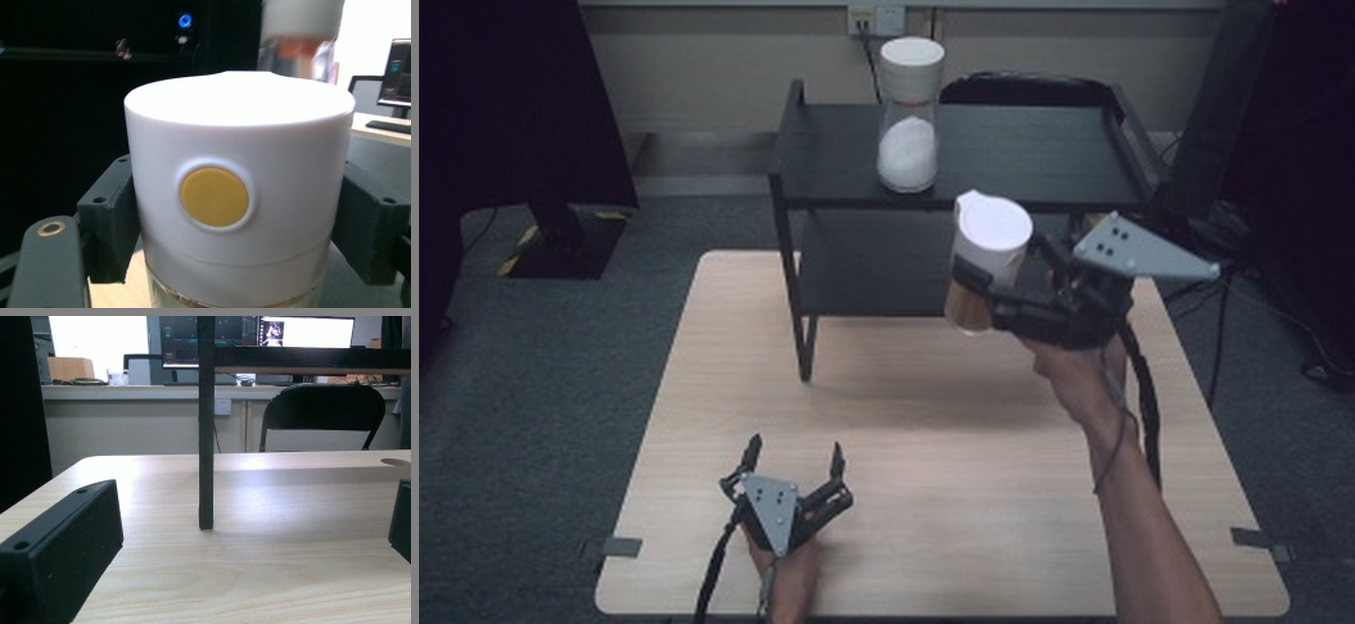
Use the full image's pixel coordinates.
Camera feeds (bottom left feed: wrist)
the point at (104, 609) further from lens than the black chair @ (323, 414) No.
So how far is the point at (141, 343) from the black chair @ (323, 414)? 324.5cm.
From where this photo was taken, how far away is the point at (219, 565)? 19.0cm.
what is distance of the point at (304, 336) to the camera 169.4cm.
camera to the point at (161, 542) distance pls 22.3cm.
